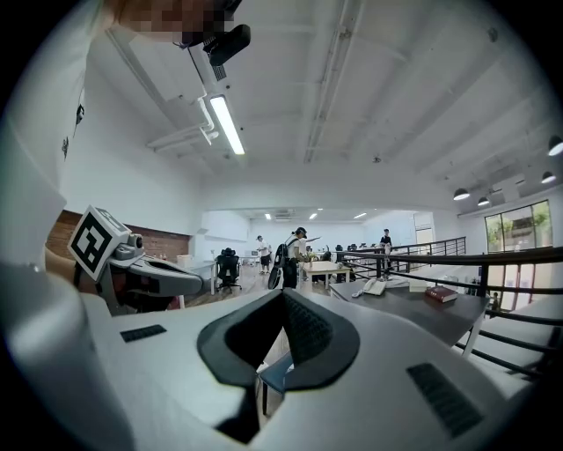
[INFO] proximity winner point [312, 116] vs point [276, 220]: point [312, 116]
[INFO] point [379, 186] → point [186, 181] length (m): 5.20
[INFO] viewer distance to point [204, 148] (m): 2.45
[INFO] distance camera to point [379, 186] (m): 3.35
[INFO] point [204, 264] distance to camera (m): 2.70
